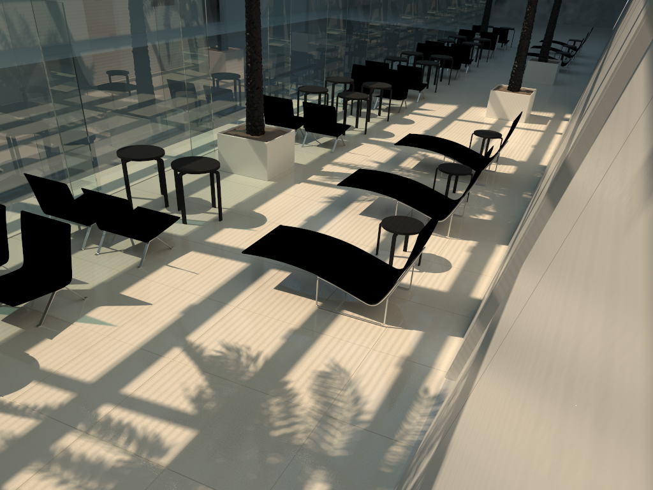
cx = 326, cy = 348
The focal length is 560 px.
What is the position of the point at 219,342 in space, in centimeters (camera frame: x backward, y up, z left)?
(-568, 6, 110)

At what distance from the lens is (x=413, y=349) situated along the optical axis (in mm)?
5766

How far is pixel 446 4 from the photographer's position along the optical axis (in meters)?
21.7

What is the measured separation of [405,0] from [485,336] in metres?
18.8

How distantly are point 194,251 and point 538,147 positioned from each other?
8.77m

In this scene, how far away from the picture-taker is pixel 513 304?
1.88 m

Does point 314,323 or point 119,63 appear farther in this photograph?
point 119,63

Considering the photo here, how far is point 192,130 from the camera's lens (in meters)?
10.0

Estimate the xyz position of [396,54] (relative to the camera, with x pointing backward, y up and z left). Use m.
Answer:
(-18.44, 9.74, -2.34)

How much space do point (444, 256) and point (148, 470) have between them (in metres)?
4.98

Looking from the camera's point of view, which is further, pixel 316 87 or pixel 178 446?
pixel 316 87

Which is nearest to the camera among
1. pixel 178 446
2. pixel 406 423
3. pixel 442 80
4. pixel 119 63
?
pixel 178 446

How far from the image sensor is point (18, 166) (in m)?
7.17

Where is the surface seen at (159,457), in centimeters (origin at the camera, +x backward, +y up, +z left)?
(-439, -86, 132)

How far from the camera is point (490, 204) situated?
930cm

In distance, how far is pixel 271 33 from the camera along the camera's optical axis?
1136 cm

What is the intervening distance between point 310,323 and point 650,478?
576 centimetres

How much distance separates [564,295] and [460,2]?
2533 cm

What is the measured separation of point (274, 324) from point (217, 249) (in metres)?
1.95

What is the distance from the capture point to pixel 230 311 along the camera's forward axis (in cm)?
619

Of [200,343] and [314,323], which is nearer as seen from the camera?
[200,343]

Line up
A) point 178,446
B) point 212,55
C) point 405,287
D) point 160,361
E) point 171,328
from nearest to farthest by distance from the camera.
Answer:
point 178,446 → point 160,361 → point 171,328 → point 405,287 → point 212,55

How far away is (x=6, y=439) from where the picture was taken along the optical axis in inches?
176
